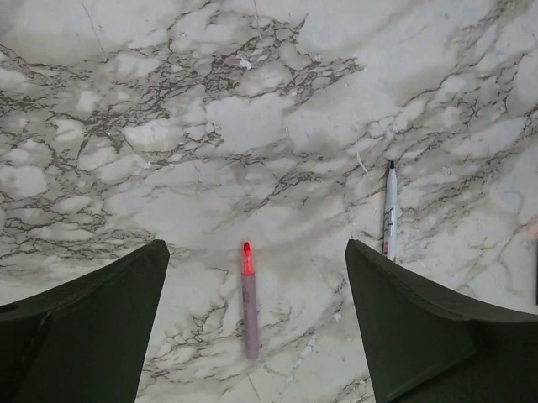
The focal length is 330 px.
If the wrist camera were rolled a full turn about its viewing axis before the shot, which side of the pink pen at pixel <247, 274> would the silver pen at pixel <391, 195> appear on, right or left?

right

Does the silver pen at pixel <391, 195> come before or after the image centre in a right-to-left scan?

before

